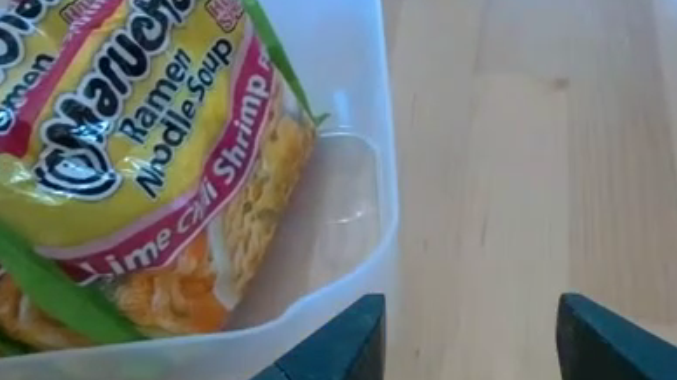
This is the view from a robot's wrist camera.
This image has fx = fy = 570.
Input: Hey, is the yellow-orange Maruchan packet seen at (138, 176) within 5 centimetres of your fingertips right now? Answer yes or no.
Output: No
